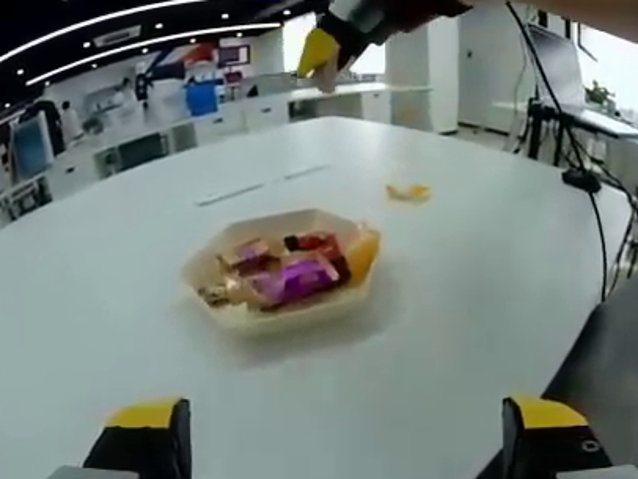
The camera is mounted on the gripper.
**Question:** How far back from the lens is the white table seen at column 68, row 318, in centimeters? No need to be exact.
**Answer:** 31 centimeters

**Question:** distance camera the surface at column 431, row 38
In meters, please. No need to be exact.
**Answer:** 3.36 meters

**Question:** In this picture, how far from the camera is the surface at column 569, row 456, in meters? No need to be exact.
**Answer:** 0.06 meters

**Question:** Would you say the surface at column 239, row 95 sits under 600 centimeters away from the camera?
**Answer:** yes

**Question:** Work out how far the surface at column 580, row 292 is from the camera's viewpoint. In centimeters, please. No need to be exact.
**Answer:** 27 centimeters

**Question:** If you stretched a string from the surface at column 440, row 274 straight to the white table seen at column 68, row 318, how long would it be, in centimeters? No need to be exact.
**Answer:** 44 centimeters

